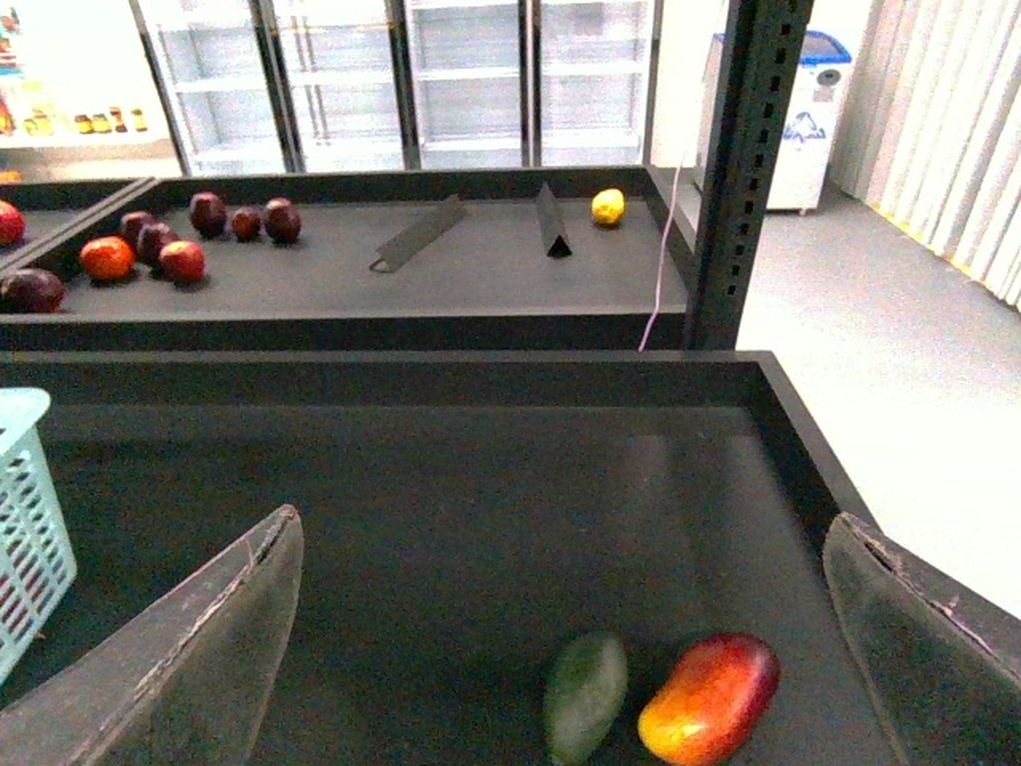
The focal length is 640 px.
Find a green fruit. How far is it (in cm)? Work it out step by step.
Pixel: (584, 698)
Edges: (544, 698), (624, 698)
Size in the image = 624 − 544 = 80 px
Real size ≈ 5.7 cm
Depth = focal length × real size / size in the image = 640 × 5.7 / 80 = 45.6 cm
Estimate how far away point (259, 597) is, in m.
0.083
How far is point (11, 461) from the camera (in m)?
0.492
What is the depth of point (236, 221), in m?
1.326
